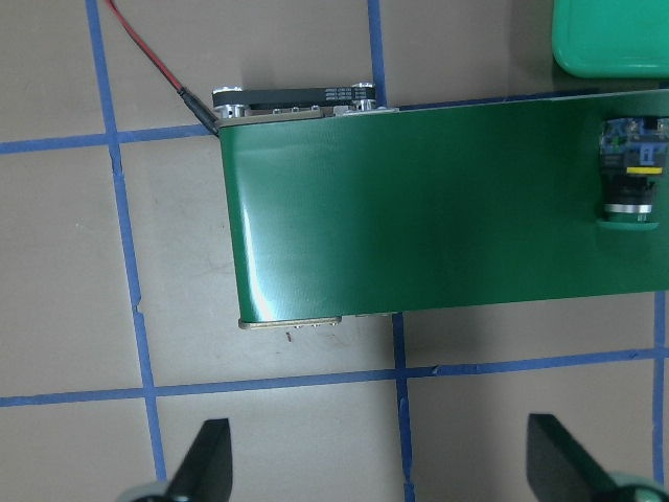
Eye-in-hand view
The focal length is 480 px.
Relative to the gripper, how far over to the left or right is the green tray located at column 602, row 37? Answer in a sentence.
It's 21cm to the right.
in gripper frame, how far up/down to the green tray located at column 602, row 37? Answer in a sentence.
In the gripper's own frame, the vertical correction needed to align with the green tray located at column 602, row 37 is 21cm up.
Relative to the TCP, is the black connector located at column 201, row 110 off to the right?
no
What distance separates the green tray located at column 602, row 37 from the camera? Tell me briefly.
Close to 41cm.
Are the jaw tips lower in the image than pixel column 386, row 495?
No.
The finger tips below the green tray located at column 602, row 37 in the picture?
Yes.
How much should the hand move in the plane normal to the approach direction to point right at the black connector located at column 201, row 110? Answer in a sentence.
Move the gripper 13cm to the left and 15cm up.
